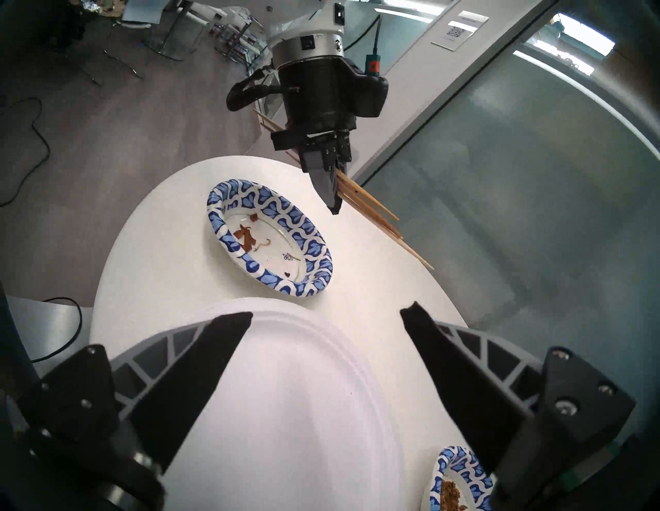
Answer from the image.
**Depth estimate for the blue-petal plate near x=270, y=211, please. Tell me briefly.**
In camera coordinates, the blue-petal plate near x=270, y=211 has a depth of 0.379 metres.

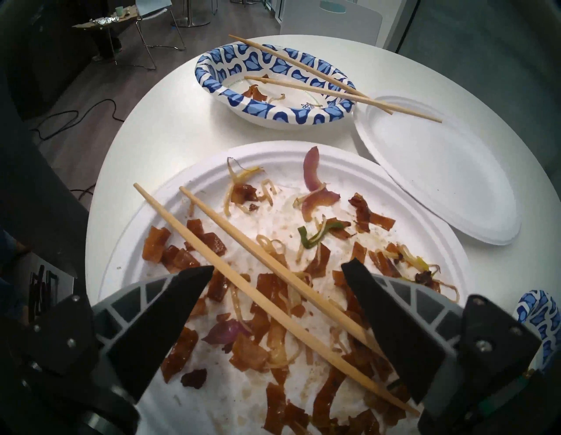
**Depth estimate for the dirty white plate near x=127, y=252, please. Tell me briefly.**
In camera coordinates, the dirty white plate near x=127, y=252 has a depth of 0.124 metres.

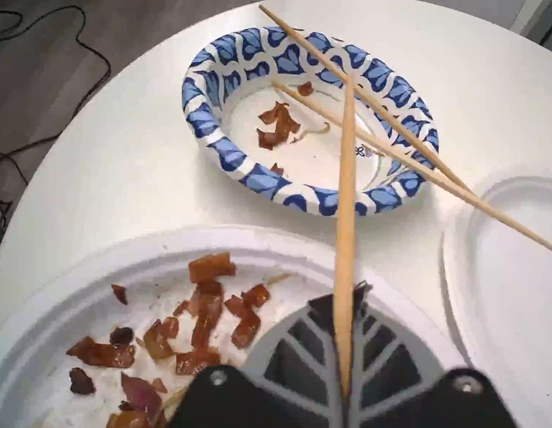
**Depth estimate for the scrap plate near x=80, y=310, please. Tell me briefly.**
In camera coordinates, the scrap plate near x=80, y=310 has a depth of 0.170 metres.

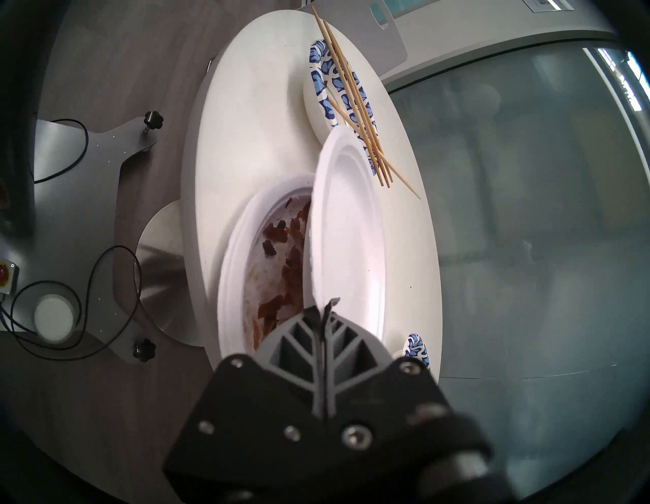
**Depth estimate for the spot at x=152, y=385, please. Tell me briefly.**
In camera coordinates, the spot at x=152, y=385 has a depth of 0.703 metres.

